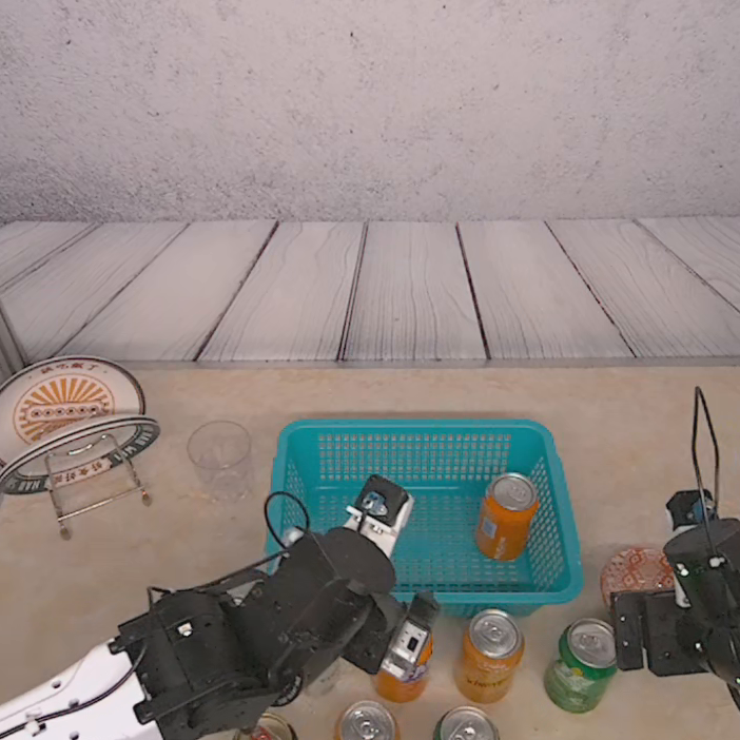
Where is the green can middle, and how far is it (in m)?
(579, 676), 0.816 m
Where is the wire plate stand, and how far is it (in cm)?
(85, 471), 105.2 cm
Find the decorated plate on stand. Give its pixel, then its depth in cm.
(42, 404), 98.5 cm
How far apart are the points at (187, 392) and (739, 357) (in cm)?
86.9
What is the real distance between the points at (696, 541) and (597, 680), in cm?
30.8
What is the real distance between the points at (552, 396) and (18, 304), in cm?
80.8
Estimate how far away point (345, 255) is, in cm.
111.9
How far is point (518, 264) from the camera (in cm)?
112.5
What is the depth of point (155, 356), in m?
1.269
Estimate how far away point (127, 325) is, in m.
1.219
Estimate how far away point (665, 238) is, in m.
1.099
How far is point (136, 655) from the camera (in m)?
0.472
